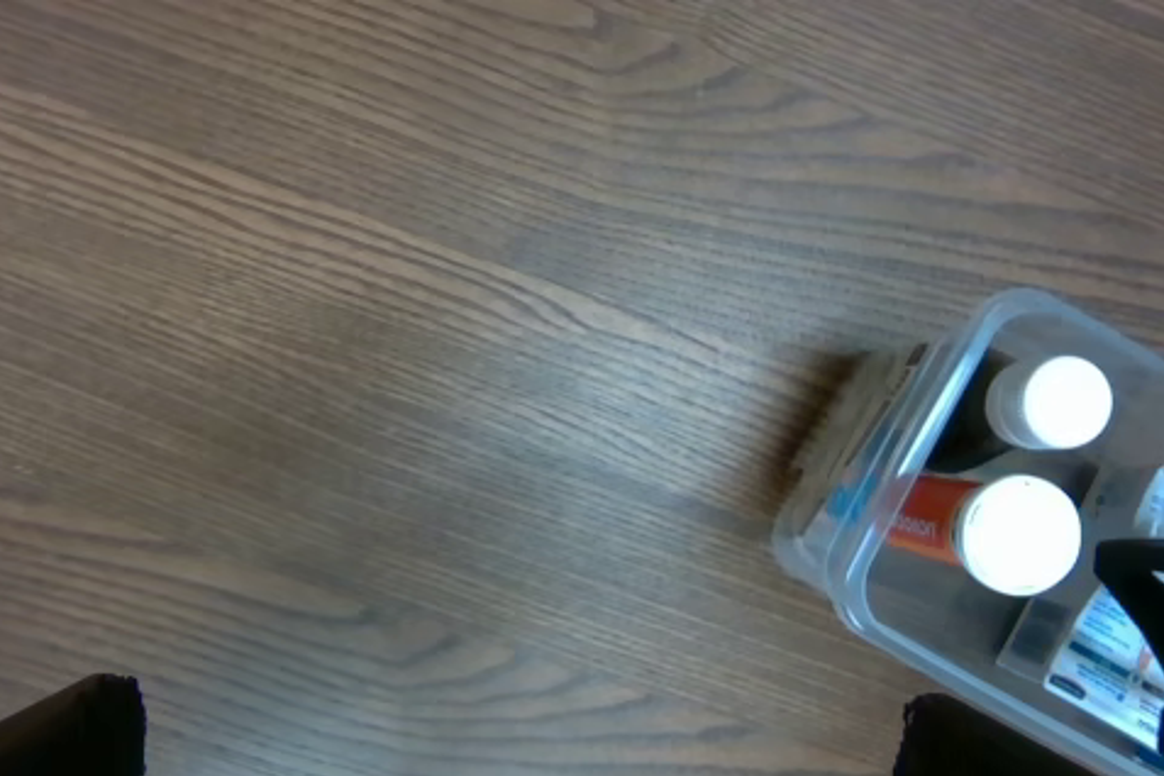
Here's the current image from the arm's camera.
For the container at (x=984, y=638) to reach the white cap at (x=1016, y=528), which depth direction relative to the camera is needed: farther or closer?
closer

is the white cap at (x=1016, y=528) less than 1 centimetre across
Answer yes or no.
no

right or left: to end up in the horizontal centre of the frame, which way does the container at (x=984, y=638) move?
left

